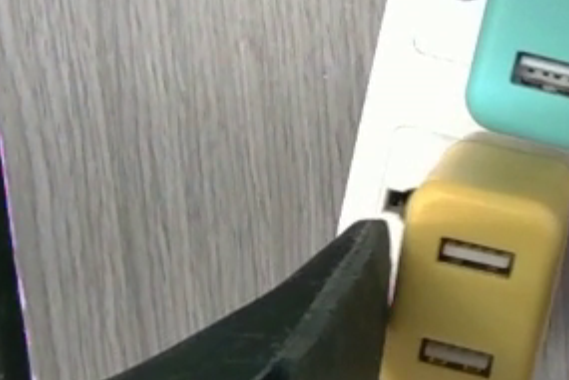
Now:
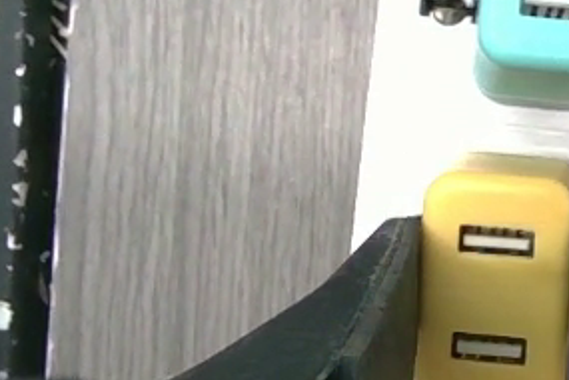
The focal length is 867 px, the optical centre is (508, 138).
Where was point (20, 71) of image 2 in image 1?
out of view
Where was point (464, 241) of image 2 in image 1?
moved
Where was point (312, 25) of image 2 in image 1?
[223, 58]
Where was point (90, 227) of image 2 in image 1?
[48, 271]
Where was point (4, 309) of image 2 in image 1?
out of view
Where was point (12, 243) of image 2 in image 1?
out of view
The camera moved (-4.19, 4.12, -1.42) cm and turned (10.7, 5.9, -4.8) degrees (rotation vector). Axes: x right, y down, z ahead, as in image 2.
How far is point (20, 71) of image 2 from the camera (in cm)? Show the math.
Same point in image 1: out of view, so can't triangulate
Estimated depth ~ 21.5 cm
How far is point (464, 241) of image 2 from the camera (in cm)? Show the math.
Same point in image 1: it moved, so can't triangulate
Estimated depth ~ 14.2 cm
